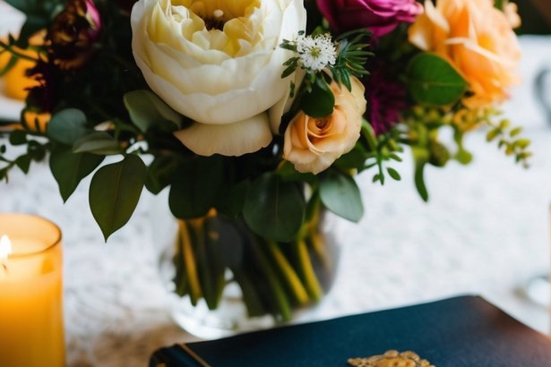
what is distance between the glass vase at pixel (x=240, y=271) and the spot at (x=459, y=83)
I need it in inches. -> 6.2 inches
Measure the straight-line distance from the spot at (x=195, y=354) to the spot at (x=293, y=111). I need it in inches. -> 5.0 inches
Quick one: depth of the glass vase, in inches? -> 40.0 inches
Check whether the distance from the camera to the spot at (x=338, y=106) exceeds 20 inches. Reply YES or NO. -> YES
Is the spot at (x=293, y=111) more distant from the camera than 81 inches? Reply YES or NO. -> NO
